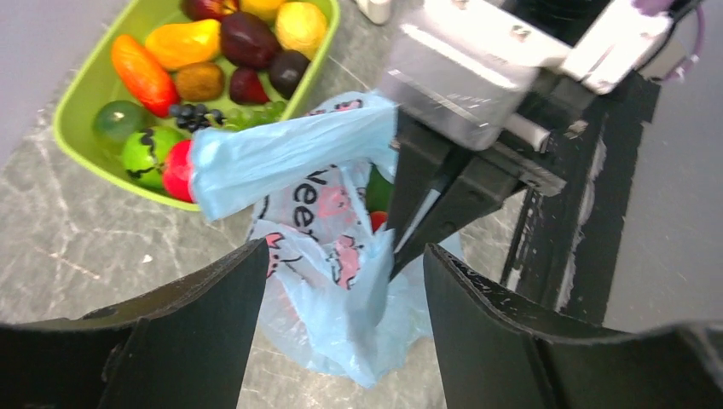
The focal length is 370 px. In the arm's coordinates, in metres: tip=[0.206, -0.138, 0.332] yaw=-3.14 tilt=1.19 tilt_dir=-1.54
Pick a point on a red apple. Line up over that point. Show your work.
Red apple: at (179, 166)
Spot straight below the gripper: (371, 299)
Offset right in the picture ≈ -0.207 m
Offset up in the picture ≈ 0.130 m
Picture right, in the arm's axes = (cos(yaw), sin(yaw)) = (cos(-3.14), sin(-3.14)) = (-1.000, -0.002)
Picture up, in the arm's axes = (-sin(yaw), cos(yaw)) = (0.002, -1.000)
Move = offset right · picture right + offset up · picture up = -0.207 · (-1.000, -0.002) + 0.130 · (0.002, -1.000) = (0.207, -0.130) m
Target = tip + move = (0.206, -0.138) + (0.207, -0.130) = (0.413, -0.268) m
Length of the move = √(0.207² + (-0.130)²) = 0.244 m
Lined up before the move (within 0.02 m)? 0.244 ≥ 0.02, so no
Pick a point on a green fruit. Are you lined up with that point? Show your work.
Green fruit: at (149, 144)
Spot straight below the gripper: (371, 299)
Offset right in the picture ≈ -0.262 m
Offset up in the picture ≈ 0.169 m
Picture right, in the arm's axes = (cos(yaw), sin(yaw)) = (cos(-3.14), sin(-3.14)) = (-1.000, -0.002)
Picture up, in the arm's axes = (-sin(yaw), cos(yaw)) = (0.002, -1.000)
Move = offset right · picture right + offset up · picture up = -0.262 · (-1.000, -0.002) + 0.169 · (0.002, -1.000) = (0.262, -0.168) m
Target = tip + move = (0.206, -0.138) + (0.262, -0.168) = (0.468, -0.306) m
Length of the move = √(0.262² + (-0.168)²) = 0.311 m
Lined up (within 0.02 m)? 0.311 ≥ 0.02, so no
